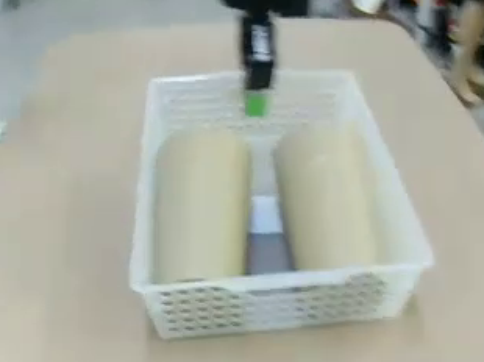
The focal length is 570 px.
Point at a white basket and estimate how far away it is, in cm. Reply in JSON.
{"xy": [355, 294], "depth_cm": 40.4}
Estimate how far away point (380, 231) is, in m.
0.465
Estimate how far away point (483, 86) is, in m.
2.502
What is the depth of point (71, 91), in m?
0.723
